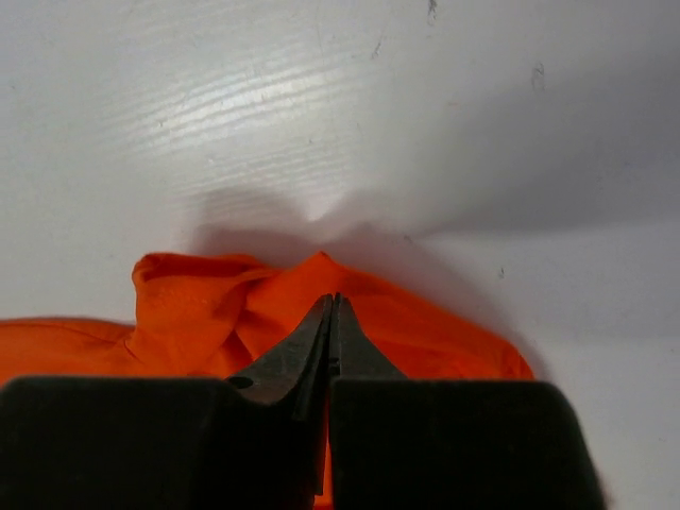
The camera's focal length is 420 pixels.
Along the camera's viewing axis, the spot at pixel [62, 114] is 17.4 cm out.
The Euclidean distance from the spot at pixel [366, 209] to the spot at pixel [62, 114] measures 13.5 cm.
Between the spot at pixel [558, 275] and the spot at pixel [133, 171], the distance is 18.2 cm.
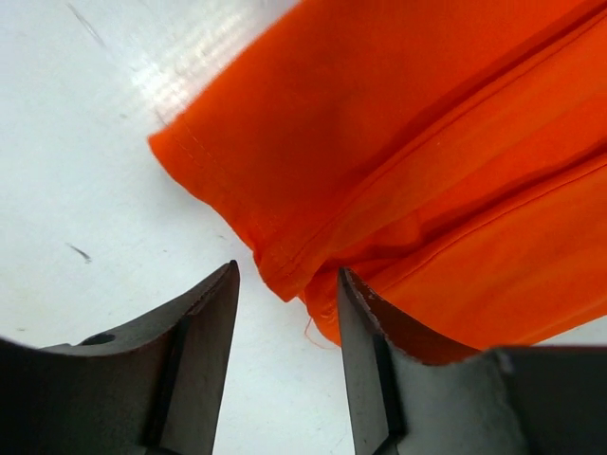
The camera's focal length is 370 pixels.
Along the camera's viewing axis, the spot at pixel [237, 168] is 15.4 cm out.
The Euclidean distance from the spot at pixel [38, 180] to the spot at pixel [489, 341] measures 24.4 cm.
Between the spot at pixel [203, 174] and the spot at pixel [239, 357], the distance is 12.7 cm.
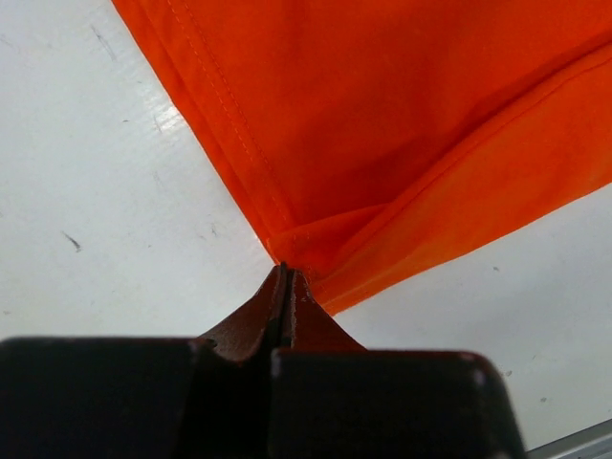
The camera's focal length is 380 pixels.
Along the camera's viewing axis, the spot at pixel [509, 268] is 21.9 cm out.
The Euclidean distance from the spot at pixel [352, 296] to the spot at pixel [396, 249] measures 3.9 cm.
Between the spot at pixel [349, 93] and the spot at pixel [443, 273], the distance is 11.6 cm.
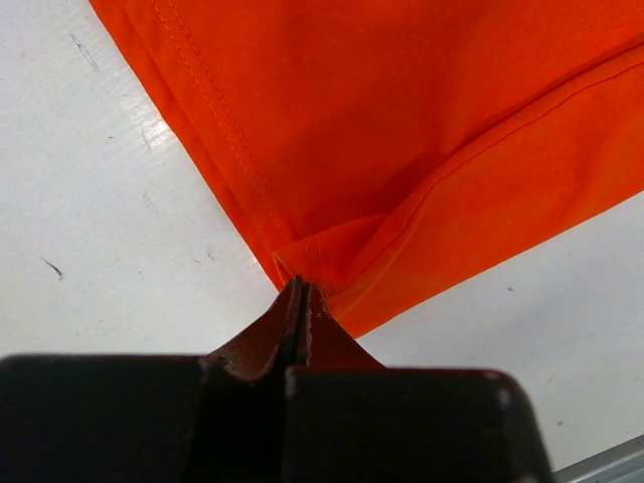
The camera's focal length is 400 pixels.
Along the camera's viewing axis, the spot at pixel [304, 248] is 19.5 cm out.
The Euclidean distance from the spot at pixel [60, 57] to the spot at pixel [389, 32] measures 13.7 cm.
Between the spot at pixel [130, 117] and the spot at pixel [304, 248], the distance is 9.8 cm.
